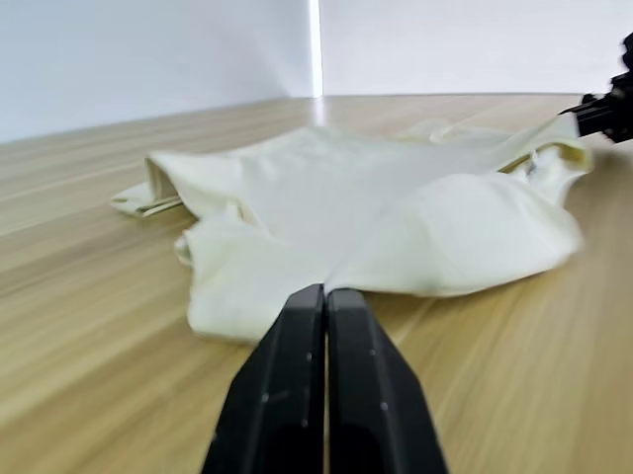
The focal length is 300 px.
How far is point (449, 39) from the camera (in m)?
0.749
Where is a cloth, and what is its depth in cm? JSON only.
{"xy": [458, 236], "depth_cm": 14.4}
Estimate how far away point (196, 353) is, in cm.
13.2
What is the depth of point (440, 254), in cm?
13.6
